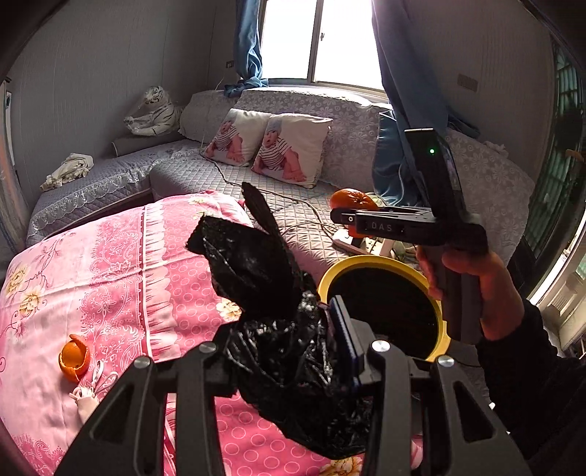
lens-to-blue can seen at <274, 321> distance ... Not in frame.
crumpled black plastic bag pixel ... <256, 270>
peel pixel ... <351, 199>
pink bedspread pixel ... <110, 256>
